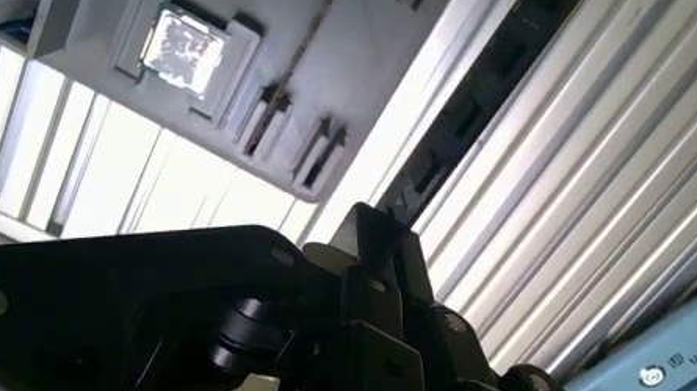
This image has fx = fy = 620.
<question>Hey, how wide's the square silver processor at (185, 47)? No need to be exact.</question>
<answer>about 4 cm</answer>
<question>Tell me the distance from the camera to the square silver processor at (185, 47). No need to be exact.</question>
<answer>about 31 cm</answer>
